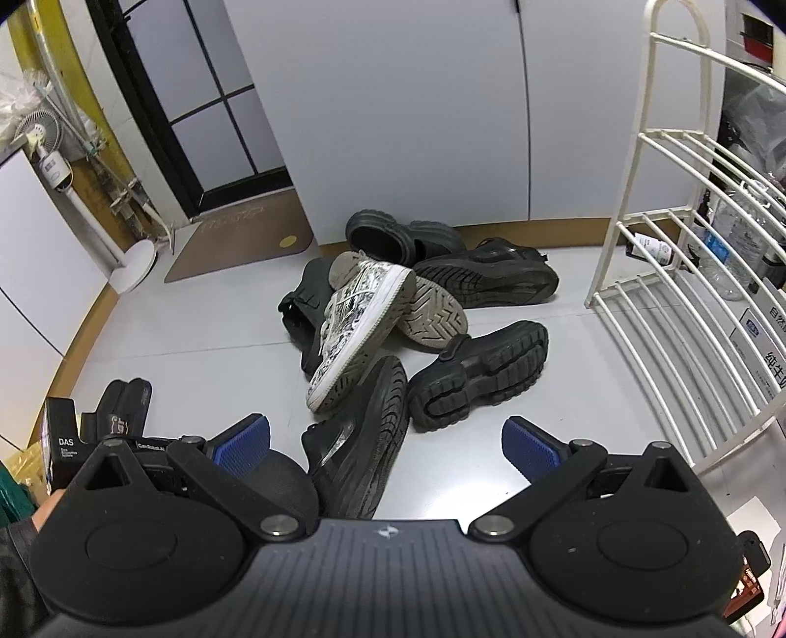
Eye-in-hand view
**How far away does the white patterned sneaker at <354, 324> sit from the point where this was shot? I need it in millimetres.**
596

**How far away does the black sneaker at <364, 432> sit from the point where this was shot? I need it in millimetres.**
513

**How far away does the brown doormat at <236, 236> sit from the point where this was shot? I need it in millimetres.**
1163

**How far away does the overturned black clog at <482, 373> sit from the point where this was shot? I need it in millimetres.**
556

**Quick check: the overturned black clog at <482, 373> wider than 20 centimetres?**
No

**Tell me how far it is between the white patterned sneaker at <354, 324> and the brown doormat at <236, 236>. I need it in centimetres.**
80.7

